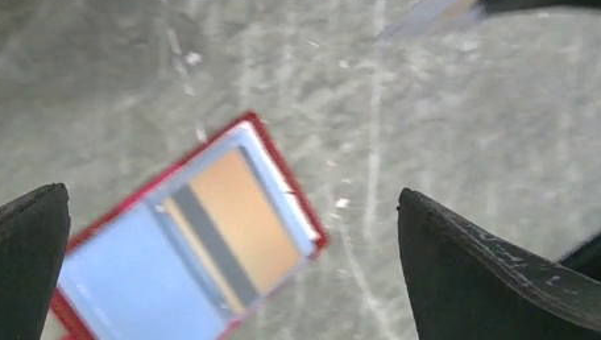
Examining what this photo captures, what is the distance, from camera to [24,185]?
28.5cm

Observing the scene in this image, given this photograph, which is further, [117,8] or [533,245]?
[533,245]

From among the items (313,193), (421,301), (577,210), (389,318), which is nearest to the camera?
(421,301)

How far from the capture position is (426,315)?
0.419 ft

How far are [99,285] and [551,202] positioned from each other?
15.63 inches

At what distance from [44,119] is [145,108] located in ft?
0.182

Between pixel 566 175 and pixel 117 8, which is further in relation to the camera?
pixel 566 175

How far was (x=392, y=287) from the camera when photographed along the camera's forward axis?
42.4cm

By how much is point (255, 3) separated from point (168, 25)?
0.061 m

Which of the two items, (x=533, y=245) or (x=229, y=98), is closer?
(x=229, y=98)

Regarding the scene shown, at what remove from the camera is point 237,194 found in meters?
0.339

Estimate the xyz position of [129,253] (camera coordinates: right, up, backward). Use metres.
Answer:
(-0.094, -0.046, -0.309)

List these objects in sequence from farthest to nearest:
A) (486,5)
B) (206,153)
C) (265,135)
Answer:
(265,135) > (206,153) > (486,5)

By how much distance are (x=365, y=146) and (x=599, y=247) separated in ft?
0.965

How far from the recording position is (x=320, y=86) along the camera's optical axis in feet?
1.253

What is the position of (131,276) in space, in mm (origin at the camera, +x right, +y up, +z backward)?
(-93, -58, -310)

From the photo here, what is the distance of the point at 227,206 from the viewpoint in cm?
33.6

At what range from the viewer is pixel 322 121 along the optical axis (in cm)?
38.4

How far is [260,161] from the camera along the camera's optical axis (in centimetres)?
34.9

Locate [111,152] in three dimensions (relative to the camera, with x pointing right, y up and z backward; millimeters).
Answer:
(-105, 10, -308)

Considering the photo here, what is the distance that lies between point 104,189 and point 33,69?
0.074 metres

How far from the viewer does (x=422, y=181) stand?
1.431 feet

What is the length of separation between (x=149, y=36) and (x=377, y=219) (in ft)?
0.670
